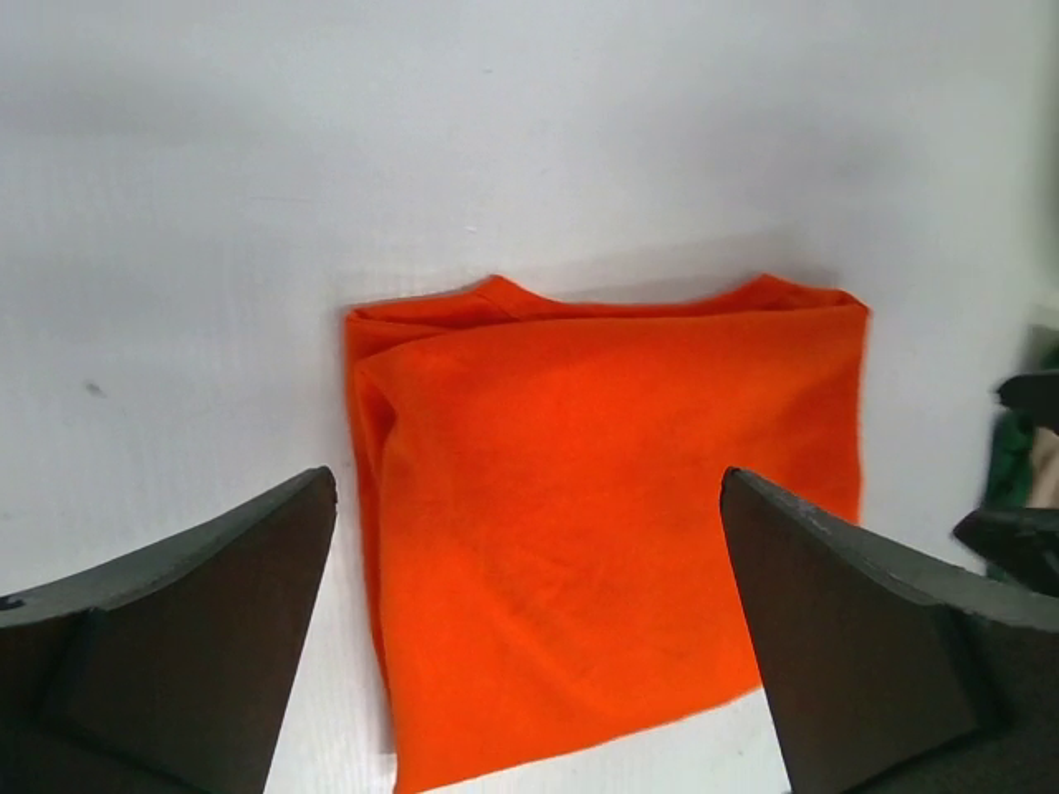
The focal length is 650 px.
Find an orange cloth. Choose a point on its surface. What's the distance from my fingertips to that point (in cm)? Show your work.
Where the fingertips would meet: at (525, 482), depth ≈ 14.9 cm
Orange cloth: at (546, 445), depth ≈ 25.3 cm
Forward = object depth - fingertip depth = 25.3 - 14.9 = 10.4 cm
Right of the fingertips ≈ 0.7 cm
Down from the fingertips ≈ -0.2 cm
Total distance = sqrt(forward^2 + right^2 + down^2) = sqrt(10.4^2 + 0.7^2 + (-0.2)^2) = 10.4 cm
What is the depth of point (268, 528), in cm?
11.2
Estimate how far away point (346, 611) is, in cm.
26.4
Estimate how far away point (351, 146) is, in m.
0.231
